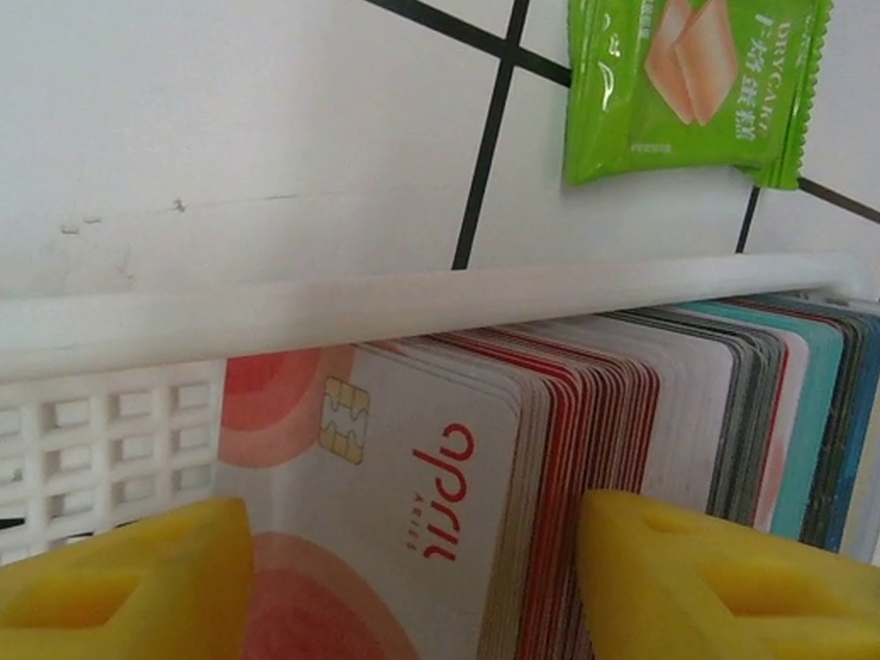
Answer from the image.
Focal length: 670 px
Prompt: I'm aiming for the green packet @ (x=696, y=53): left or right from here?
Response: Right

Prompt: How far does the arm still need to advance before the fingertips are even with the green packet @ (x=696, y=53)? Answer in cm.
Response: 8.4 centimeters

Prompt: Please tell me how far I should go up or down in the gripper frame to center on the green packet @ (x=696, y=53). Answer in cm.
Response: Up by 5.2 centimeters

